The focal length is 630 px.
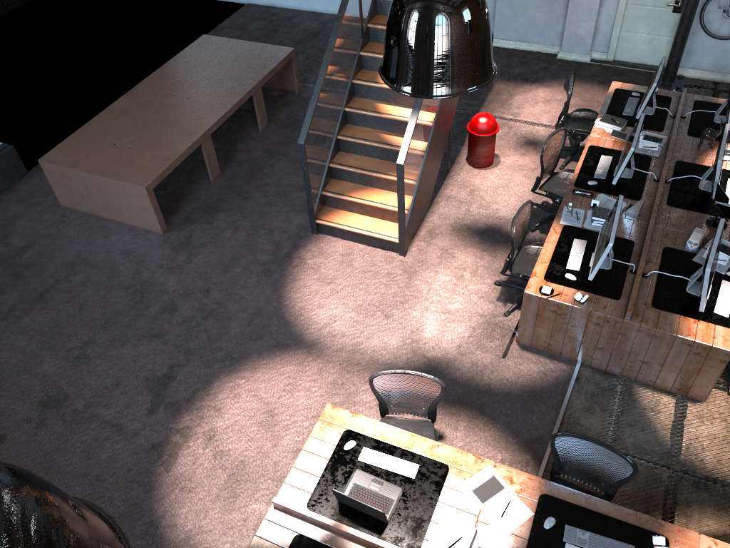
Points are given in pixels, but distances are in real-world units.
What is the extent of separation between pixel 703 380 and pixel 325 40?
8540 millimetres

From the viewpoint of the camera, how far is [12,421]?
597 centimetres

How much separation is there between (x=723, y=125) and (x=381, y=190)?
13.4 feet

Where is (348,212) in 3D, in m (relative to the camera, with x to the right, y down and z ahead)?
(-0.19, -0.74, 7.54)

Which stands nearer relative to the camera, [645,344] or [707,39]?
[645,344]

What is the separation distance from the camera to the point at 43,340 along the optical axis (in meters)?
6.67

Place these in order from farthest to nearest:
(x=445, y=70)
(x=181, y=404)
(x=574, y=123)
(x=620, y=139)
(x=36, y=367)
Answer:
(x=574, y=123) > (x=620, y=139) > (x=36, y=367) > (x=181, y=404) > (x=445, y=70)

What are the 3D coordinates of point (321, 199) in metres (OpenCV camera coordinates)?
(-0.51, -0.89, 7.53)

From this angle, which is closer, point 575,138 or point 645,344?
point 645,344

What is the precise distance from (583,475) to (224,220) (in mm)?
5132

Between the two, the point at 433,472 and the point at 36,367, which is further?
the point at 36,367

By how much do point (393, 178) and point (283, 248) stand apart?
1528 mm

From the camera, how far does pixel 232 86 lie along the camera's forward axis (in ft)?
28.9

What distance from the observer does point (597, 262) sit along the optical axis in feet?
18.2

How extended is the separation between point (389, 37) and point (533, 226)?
5467 mm

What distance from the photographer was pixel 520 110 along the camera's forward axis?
9.29m

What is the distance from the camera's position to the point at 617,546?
4.12 m

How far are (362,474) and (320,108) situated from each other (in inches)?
159

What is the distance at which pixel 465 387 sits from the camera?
5.94 meters

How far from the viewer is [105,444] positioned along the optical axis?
5.73 m

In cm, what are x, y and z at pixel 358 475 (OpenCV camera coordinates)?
(-4, 145, 457)

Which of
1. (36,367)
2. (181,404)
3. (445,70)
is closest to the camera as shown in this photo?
(445,70)

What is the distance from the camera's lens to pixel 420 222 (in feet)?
24.9
